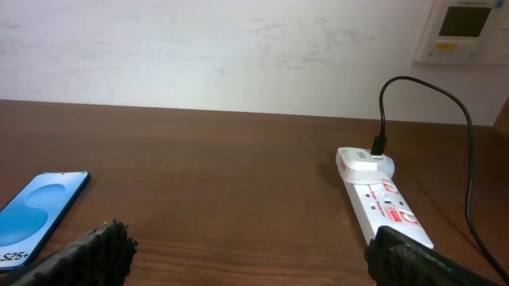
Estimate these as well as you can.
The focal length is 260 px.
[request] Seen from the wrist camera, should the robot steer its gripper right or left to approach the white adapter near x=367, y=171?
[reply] Right.
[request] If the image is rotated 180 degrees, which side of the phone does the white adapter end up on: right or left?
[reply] Left.
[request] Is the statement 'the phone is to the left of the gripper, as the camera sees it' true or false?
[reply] True.
